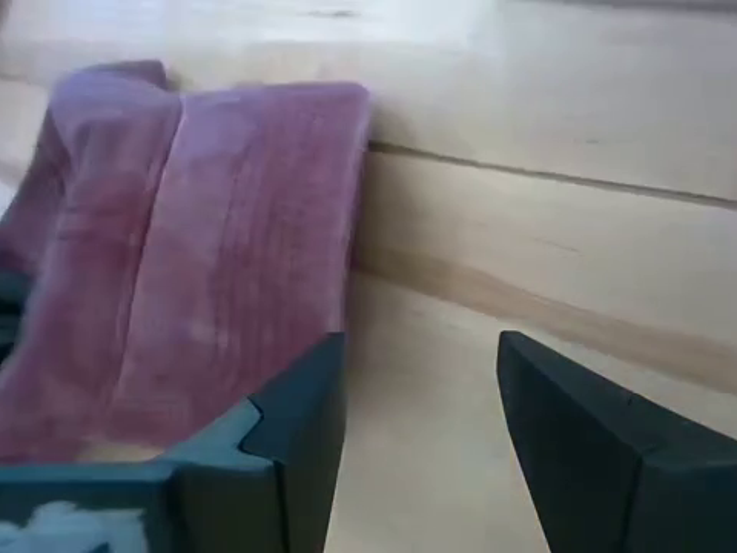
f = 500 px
### How does the arm need to move the fingertips, in the gripper frame, to reach the brim at (203, 231)? Use a full sentence.
For the jaws to reach the brim at (203, 231), they need to travel 7 centimeters to the left, 1 centimeter up and 7 centimeters forward.

